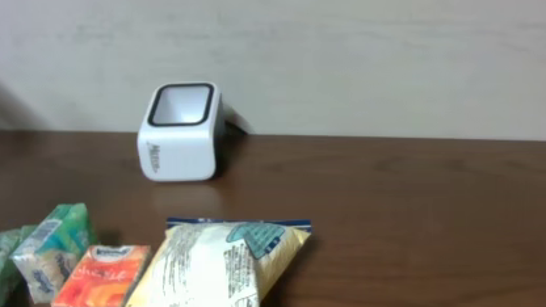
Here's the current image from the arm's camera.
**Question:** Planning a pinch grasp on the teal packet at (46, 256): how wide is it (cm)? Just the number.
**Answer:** 4.3

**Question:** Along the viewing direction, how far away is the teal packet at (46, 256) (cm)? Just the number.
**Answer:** 32.0

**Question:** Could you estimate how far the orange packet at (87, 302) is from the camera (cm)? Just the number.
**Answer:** 30.2

